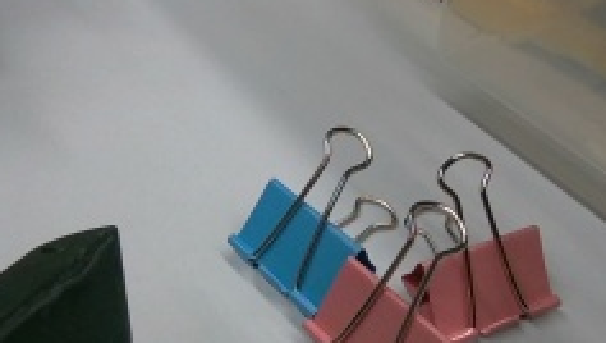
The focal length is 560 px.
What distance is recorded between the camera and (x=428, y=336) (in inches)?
5.46

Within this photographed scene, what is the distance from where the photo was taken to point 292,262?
172 millimetres

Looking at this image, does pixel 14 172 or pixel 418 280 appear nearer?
pixel 418 280

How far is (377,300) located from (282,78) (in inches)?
5.71

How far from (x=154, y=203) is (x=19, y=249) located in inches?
1.81

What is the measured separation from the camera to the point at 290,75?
0.27 metres

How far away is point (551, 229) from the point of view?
0.20 metres

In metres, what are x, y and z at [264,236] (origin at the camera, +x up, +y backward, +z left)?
(-0.021, -0.180, 0.012)

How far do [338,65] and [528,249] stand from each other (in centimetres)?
14.4

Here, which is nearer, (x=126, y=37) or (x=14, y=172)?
(x=14, y=172)

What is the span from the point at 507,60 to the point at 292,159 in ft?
0.29

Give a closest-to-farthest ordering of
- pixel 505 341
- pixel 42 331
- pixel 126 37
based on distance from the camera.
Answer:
pixel 42 331 < pixel 505 341 < pixel 126 37

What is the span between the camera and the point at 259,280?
180 mm

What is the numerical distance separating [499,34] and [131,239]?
0.15 meters

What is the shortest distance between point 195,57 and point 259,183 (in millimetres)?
96

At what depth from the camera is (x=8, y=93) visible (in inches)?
10.21

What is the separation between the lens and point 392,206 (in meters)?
0.20

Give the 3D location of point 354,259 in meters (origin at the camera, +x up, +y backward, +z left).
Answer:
(-0.025, -0.157, -0.015)

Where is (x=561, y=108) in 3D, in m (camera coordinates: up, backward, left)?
(0.021, -0.185, -0.088)

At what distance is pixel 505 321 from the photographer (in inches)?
6.37

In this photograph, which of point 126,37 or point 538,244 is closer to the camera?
point 538,244

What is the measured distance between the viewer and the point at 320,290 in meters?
0.17

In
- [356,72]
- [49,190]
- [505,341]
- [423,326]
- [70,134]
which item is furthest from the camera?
[356,72]
